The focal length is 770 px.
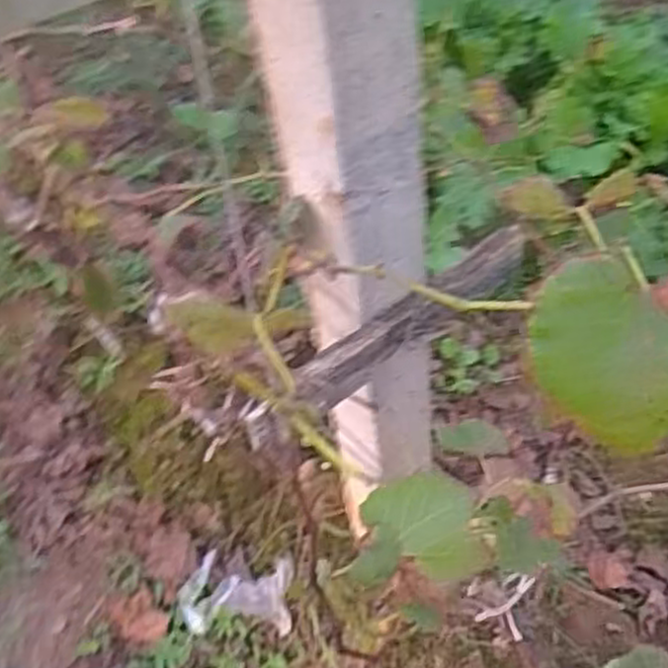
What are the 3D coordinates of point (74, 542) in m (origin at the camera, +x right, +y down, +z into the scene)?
(-0.503, 0.411, 1.602)

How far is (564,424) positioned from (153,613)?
885 millimetres

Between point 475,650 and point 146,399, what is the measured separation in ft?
2.754

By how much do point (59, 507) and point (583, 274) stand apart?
1.591m

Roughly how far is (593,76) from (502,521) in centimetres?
149.2

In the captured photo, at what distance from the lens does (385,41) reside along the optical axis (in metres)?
0.609

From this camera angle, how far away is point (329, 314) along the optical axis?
876mm

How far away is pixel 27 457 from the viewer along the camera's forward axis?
174.6 cm

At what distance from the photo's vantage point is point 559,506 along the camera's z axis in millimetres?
479

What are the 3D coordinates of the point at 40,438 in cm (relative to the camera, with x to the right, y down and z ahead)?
(-63.0, 22.5, 177.0)

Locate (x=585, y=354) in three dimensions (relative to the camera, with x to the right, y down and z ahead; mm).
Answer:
(81, 6, 241)

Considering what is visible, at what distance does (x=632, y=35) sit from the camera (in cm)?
165.5

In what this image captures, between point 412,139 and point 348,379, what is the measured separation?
257mm

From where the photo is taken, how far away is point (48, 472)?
171.6cm

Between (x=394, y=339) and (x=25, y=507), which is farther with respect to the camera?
(x=25, y=507)

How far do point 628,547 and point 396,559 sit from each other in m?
1.111

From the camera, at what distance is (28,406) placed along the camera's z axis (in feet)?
5.945

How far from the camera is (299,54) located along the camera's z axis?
0.617 metres

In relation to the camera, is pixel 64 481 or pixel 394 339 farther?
pixel 64 481

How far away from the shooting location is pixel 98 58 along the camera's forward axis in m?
2.715
